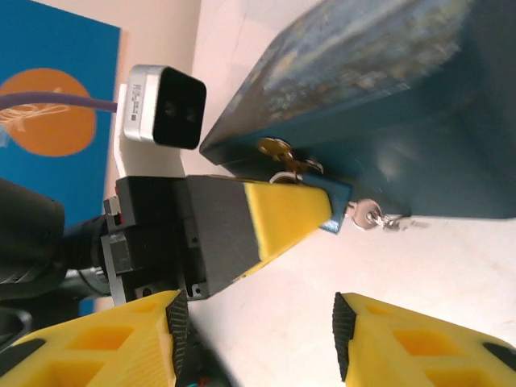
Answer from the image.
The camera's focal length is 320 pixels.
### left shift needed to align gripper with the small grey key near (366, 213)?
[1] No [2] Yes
1

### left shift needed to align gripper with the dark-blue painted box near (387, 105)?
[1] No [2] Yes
1

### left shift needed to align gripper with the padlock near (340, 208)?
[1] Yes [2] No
2

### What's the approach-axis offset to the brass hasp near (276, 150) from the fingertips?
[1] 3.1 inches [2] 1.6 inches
1

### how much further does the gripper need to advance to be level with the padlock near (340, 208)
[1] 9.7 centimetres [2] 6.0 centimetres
2

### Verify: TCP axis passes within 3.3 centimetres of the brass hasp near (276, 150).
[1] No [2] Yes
2

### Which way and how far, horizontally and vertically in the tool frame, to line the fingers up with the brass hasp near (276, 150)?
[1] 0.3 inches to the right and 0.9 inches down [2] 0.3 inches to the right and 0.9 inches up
2

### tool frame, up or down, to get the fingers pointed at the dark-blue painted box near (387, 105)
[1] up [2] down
1

